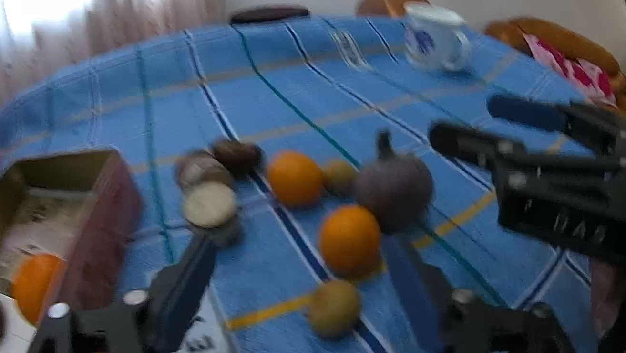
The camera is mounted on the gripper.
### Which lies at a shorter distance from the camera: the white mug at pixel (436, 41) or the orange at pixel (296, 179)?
The orange is nearer.

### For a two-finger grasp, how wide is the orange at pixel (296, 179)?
I'd estimate 3.6 cm.

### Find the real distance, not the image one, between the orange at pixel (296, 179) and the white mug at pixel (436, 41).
Best guess: 35.3 cm.

